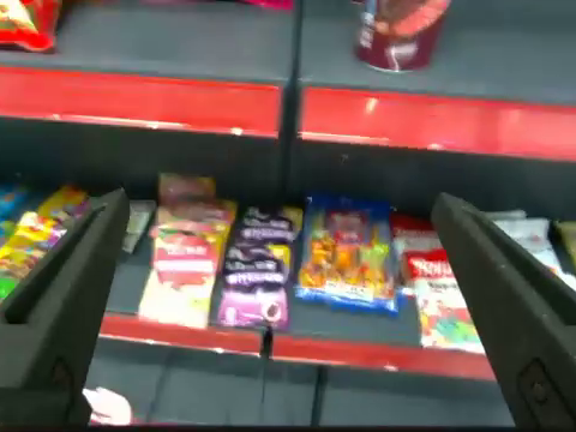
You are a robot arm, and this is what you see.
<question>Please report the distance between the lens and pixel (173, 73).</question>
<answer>30.1 cm</answer>
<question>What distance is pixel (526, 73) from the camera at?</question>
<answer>33.4 cm</answer>
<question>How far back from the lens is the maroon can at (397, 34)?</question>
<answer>31.4 cm</answer>
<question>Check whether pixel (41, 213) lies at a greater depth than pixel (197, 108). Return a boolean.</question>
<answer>True</answer>
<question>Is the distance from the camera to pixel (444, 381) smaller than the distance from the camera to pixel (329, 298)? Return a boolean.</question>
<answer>False</answer>
